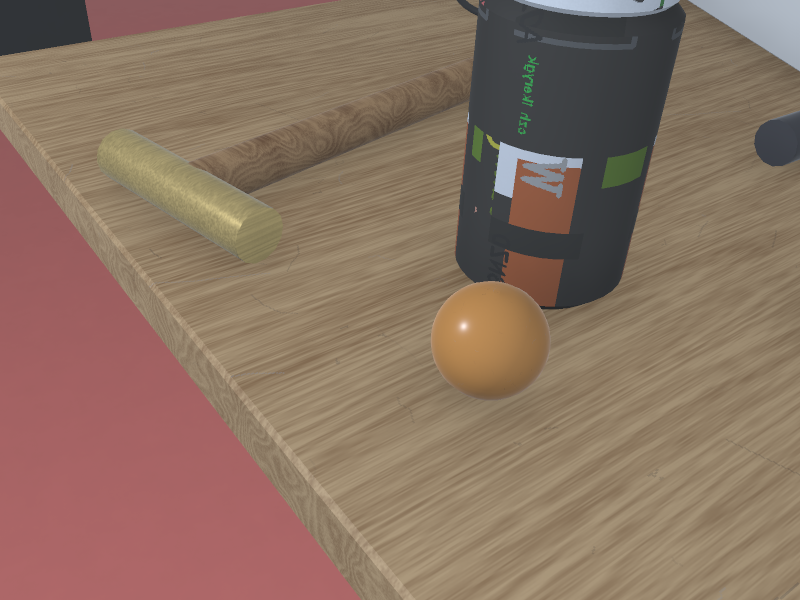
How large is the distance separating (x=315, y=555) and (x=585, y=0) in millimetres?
1177

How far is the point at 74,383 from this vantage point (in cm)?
161.0

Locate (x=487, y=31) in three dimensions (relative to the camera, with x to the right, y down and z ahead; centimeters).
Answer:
(3.2, -9.7, 29.5)

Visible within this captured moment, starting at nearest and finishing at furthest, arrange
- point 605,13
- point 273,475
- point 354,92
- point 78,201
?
1. point 605,13
2. point 273,475
3. point 78,201
4. point 354,92

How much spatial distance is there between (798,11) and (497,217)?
0.402 meters

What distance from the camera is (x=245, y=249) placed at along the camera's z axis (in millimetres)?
356

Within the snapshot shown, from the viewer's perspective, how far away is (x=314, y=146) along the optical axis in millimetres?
424

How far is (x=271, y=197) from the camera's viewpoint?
1.358 ft

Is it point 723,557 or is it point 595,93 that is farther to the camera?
point 595,93

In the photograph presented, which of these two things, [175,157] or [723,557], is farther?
[175,157]

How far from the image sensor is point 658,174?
45.3cm

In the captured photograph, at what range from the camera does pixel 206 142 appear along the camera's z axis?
1.514 feet

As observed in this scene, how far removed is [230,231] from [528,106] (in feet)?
0.455

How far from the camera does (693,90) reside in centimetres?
55.8

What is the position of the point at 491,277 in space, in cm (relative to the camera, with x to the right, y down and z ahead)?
(3.8, -0.9, 34.0)

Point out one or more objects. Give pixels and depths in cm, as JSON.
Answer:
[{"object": "ball", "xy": [490, 340], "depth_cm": 27.2}]

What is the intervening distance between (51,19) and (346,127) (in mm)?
2630

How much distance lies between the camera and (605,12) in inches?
10.62
